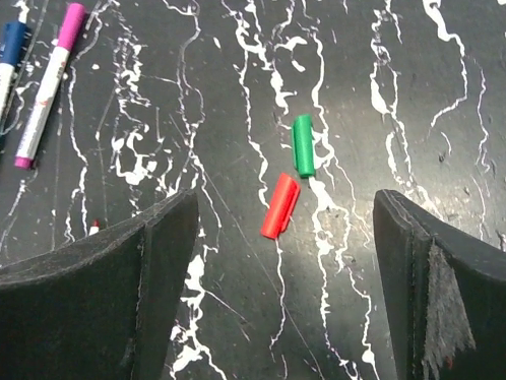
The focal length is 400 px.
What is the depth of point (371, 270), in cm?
24.9
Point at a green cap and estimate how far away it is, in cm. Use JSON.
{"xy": [302, 127], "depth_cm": 27.2}
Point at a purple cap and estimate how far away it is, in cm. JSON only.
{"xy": [74, 16], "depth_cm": 32.6}
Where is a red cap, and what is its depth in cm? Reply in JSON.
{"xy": [287, 191], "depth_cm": 26.0}
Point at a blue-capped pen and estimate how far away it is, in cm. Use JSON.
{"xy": [15, 28], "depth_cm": 33.0}
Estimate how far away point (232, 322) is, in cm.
25.0
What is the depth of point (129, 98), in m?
0.308
